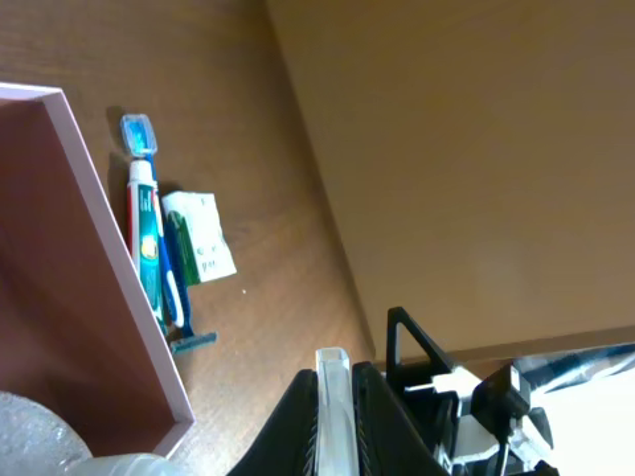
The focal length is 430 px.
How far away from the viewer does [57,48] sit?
13.59 inches

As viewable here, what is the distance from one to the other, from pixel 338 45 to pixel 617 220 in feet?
2.013

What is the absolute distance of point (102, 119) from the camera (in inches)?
14.57

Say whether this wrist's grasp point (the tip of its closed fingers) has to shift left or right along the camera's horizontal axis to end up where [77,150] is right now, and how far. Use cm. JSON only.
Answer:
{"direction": "left", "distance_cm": 12.5}

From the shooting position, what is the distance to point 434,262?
2.847 ft

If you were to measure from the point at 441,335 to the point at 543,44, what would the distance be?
1.915 feet

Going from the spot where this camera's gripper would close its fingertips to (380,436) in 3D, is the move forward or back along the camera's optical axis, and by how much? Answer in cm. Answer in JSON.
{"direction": "back", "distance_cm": 3.1}

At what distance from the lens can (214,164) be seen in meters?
0.520

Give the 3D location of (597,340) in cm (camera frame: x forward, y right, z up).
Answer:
(79.0, 53.8, -19.7)

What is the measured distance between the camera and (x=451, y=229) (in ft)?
2.757

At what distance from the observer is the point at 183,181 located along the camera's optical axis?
1.486 feet

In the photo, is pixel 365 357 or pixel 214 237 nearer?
pixel 214 237

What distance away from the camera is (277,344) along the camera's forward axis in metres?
0.551

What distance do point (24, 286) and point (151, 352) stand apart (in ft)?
0.288

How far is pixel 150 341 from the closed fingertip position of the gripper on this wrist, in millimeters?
175

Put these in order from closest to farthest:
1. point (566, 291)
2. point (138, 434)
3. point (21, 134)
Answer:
point (21, 134), point (138, 434), point (566, 291)

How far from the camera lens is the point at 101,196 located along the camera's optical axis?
9.01 inches

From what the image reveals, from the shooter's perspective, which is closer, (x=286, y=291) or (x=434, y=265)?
(x=286, y=291)

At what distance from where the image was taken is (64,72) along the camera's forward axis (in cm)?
34.5

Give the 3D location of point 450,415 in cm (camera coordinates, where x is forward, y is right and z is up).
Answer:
(34.8, 11.0, -14.7)

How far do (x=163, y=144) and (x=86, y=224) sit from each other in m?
0.226

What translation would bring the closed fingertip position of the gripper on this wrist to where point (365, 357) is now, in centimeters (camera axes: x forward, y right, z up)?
(78.1, 9.5, -21.1)

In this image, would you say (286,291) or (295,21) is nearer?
(286,291)

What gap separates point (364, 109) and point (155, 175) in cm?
54.6

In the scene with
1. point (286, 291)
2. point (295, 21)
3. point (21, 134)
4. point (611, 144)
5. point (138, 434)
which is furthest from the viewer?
point (295, 21)

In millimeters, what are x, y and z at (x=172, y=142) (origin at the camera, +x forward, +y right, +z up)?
(453, -149, 99)

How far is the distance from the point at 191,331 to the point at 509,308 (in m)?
0.670
